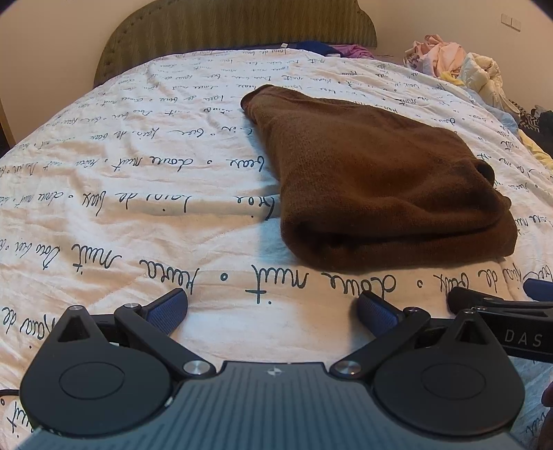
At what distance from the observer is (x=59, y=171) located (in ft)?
0.729

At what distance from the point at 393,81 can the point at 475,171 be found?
1.606 ft

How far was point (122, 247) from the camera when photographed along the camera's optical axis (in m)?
0.157

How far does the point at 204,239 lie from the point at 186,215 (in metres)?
0.028

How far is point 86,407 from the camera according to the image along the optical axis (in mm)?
37

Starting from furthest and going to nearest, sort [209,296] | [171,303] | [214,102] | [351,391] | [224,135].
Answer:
1. [214,102]
2. [224,135]
3. [209,296]
4. [171,303]
5. [351,391]

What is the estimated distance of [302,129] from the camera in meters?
0.180

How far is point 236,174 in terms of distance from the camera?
0.213 meters

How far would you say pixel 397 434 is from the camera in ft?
0.119

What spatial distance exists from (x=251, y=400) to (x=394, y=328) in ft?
0.187

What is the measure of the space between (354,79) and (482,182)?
440 mm

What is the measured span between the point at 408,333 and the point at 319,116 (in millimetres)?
201

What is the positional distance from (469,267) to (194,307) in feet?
0.640

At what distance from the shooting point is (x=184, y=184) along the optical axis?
206 millimetres

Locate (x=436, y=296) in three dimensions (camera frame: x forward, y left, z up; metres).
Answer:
(0.142, -0.108, -0.041)

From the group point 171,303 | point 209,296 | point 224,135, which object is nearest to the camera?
point 171,303

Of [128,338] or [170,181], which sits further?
[170,181]

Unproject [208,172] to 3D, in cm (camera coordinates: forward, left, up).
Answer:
(21.6, 5.5, 5.2)

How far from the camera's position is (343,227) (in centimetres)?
13.7

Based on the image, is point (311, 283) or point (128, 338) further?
point (311, 283)

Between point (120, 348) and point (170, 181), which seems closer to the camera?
point (120, 348)

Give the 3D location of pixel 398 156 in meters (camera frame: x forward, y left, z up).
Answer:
(0.184, -0.102, 0.062)

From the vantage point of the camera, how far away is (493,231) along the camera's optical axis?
0.142 meters
